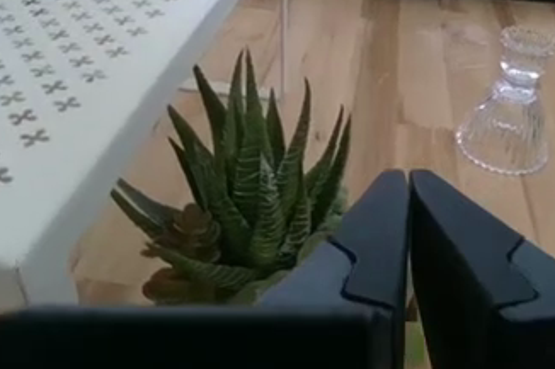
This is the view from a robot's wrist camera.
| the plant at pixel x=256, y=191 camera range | 8 inches |
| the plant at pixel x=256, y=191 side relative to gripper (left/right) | left |
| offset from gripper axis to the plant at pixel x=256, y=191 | left 2 inches / down 2 inches |
